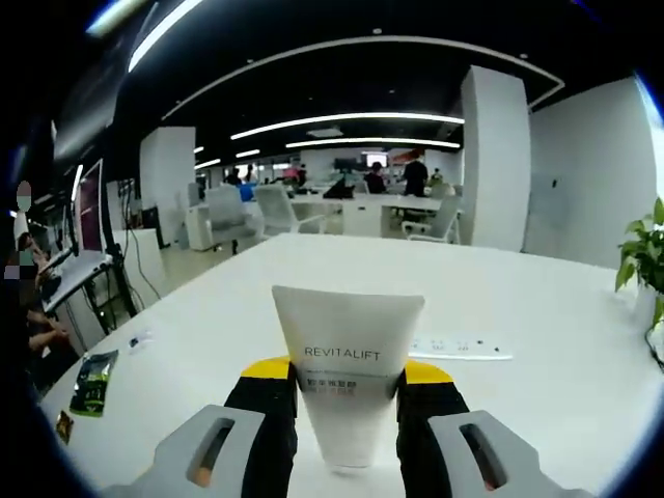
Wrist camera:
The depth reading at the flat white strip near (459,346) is 0.291 meters.
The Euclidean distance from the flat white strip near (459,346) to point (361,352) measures 0.288 meters.
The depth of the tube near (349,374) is 0.084 meters.
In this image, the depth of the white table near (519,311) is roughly 0.351 meters.
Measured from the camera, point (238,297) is 0.433 meters away.
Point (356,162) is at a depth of 4.743 meters.
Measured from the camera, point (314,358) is 0.084 meters away.
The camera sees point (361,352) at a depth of 0.082 meters.
